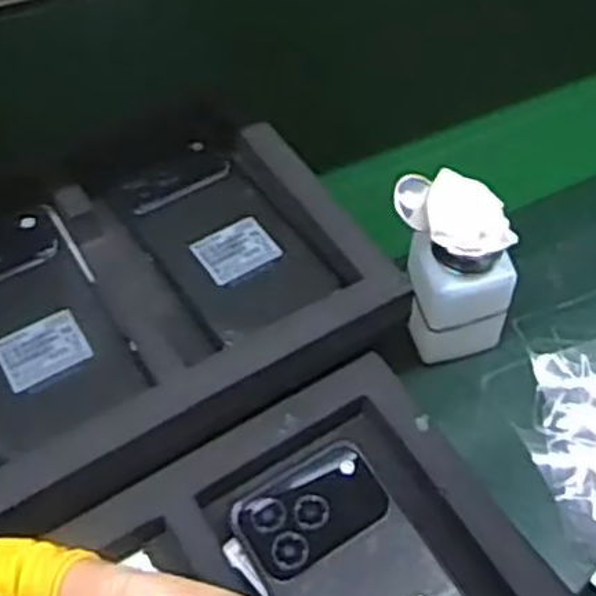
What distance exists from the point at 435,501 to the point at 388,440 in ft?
0.126

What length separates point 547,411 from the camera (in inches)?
20.83

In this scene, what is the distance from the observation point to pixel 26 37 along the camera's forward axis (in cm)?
79.7

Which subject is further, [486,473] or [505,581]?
[486,473]

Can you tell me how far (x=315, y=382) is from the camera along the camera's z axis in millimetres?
479

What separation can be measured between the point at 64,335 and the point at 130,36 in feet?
1.447

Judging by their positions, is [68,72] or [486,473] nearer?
[486,473]

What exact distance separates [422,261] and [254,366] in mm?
125

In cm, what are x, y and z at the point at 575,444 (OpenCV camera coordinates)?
(16.3, 8.6, 51.8)

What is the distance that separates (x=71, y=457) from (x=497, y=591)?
0.205 meters

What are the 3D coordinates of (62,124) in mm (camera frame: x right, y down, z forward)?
(-216, -161, 823)

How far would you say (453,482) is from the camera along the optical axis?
0.453 meters

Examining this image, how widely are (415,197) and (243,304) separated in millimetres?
111

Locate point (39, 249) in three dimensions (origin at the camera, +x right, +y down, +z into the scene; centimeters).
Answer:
(-14.4, -2.9, 51.1)

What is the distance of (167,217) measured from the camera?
20.64 inches

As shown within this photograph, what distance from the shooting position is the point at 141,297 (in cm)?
49.0

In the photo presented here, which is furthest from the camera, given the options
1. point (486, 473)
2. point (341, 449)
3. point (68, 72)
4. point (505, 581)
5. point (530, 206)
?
point (68, 72)

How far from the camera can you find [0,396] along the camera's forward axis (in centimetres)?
45.6

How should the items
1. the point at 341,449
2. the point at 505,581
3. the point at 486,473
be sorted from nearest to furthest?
the point at 505,581 < the point at 341,449 < the point at 486,473

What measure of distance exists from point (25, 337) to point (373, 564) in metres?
0.209

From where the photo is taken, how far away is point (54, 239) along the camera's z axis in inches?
20.31

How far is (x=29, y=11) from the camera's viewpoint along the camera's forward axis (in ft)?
2.608

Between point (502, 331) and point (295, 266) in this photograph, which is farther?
point (502, 331)
